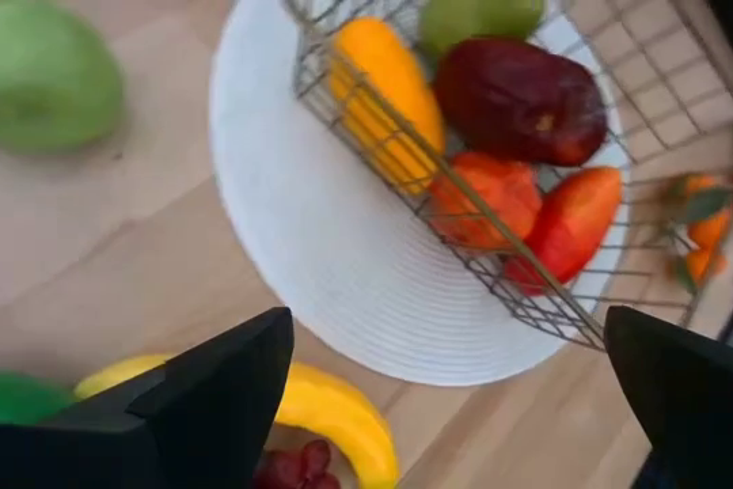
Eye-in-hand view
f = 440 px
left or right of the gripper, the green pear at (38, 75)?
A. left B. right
A
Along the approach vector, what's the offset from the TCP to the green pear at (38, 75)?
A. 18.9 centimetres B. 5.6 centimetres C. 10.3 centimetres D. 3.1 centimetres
C
